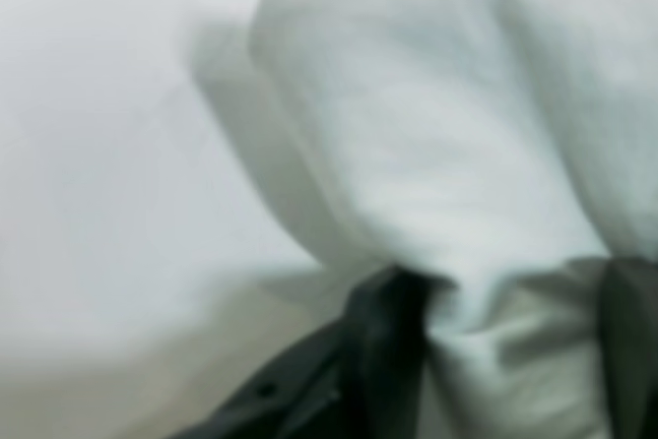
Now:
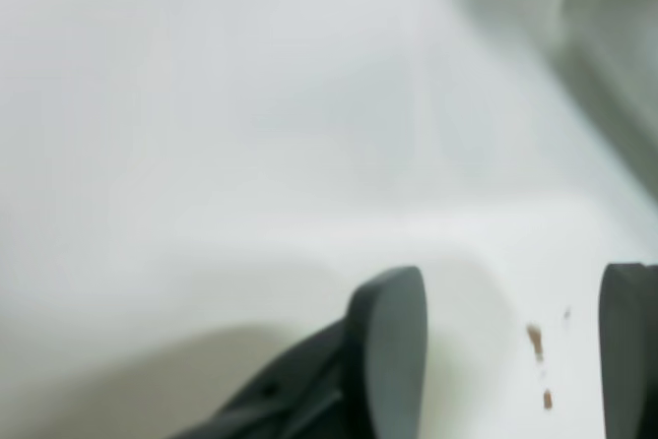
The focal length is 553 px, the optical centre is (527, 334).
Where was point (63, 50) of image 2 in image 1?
out of view
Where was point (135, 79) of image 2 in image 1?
out of view
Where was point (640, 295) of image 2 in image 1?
on the gripper
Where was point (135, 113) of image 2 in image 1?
out of view
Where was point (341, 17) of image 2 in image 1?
out of view
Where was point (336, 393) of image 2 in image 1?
on the gripper
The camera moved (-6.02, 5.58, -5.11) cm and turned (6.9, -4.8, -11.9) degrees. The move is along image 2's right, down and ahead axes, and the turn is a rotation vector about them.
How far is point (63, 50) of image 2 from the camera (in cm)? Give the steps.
In image 1: out of view, so can't triangulate
Depth by eye ≈ 15.0 cm
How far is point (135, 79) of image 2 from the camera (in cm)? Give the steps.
In image 1: out of view, so can't triangulate
Depth by eye ≈ 15.1 cm
